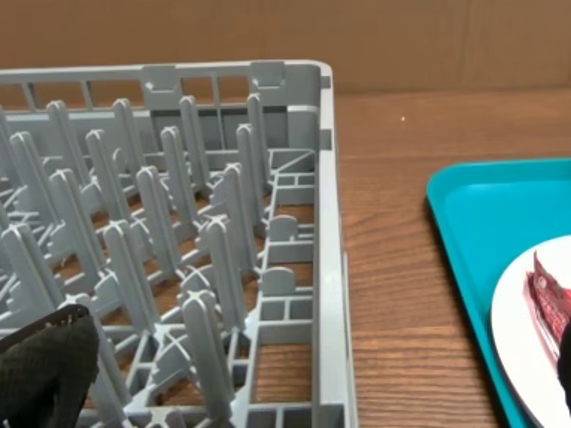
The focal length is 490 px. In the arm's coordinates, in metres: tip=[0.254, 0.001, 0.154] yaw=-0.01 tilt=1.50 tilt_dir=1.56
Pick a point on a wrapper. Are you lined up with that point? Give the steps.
Wrapper: pixel (568, 297)
Spot straight below the gripper: below the image
Offset right in the image ~ 0.137 m
Offset up in the image ~ 0.137 m
Image right, in the arm's axes = (cos(yaw), sin(yaw)) = (cos(-0.01), sin(-0.01)) = (1.000, -0.010)
Image up, in the arm's axes = (-sin(yaw), cos(yaw)) = (0.010, 1.000)
Move = offset right * image right + offset up * image up = 0.137 * (1.000, -0.010) + 0.137 * (0.010, 1.000) = (0.138, 0.136) m
Goal = tip + move = (0.254, 0.001) + (0.138, 0.136) = (0.392, 0.137) m
Length of the move = sqrt(0.138**2 + 0.136**2) = 0.194 m
Lined up (within 0.02 m)? 0.194 >= 0.02, so no
